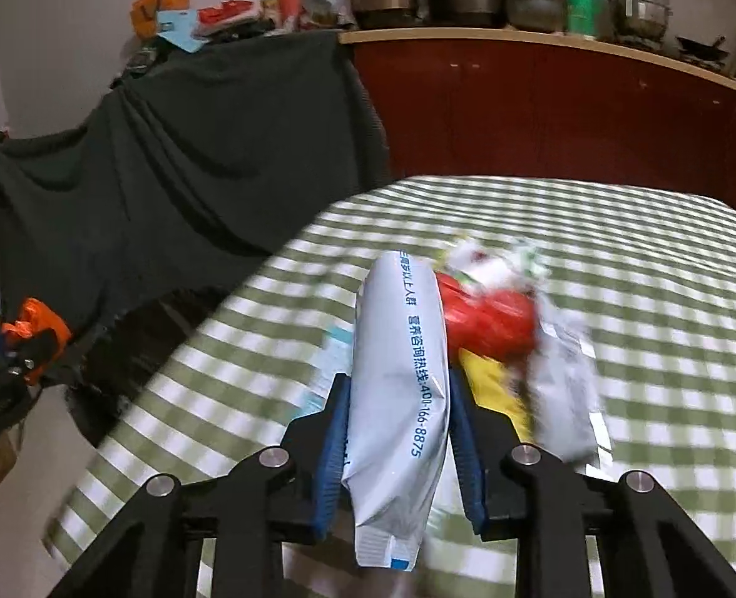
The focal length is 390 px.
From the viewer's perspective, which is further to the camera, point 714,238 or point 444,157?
point 444,157

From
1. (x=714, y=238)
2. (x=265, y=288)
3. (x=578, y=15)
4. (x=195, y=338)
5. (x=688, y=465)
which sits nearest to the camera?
(x=688, y=465)

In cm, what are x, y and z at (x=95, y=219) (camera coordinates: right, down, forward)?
(-108.1, -29.9, 121.0)

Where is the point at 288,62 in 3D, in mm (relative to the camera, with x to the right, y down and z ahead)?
(-279, -776, 1081)

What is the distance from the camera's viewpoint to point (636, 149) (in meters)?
1.121

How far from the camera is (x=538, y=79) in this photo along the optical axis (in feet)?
3.426

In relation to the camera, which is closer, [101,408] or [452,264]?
[452,264]

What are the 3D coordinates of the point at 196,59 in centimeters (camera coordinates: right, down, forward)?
(-64.1, -85.8, 109.4)

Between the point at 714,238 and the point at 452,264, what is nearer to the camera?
the point at 452,264

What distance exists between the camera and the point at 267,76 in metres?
1.108

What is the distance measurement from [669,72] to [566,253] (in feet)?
4.574

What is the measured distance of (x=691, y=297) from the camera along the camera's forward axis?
23.1cm

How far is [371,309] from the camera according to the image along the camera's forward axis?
126 mm

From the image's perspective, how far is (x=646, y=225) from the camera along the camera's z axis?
351 mm

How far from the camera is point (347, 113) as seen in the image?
1.183 m

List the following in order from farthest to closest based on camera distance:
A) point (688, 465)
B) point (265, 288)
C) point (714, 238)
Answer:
point (714, 238) → point (265, 288) → point (688, 465)

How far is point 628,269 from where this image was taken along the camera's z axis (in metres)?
0.262

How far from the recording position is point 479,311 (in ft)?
0.666

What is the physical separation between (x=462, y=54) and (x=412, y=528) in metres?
1.302

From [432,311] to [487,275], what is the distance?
0.132m

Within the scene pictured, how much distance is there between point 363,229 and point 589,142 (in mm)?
1240

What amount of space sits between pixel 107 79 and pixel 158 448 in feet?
7.581

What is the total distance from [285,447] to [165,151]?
1498mm
